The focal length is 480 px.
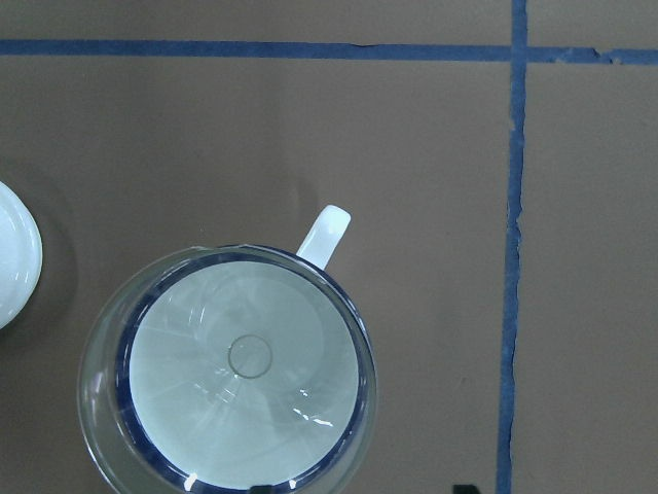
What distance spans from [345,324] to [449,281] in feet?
0.378

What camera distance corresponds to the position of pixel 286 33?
0.971ft

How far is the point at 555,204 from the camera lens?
11.66 inches

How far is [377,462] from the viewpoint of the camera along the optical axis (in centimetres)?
30.1

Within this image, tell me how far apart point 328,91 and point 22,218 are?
0.669 ft

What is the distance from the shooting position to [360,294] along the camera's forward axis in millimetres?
299

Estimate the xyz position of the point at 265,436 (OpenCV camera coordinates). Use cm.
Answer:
(-3.1, 9.1, 23.3)

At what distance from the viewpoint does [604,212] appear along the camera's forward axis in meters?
0.296

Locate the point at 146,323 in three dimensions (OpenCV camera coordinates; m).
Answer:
(-0.081, 0.033, 0.212)

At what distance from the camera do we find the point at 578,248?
0.973 ft

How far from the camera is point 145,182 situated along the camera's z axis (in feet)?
0.983

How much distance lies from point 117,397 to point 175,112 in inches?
6.83

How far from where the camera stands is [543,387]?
29.9 cm

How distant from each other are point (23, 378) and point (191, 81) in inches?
8.50
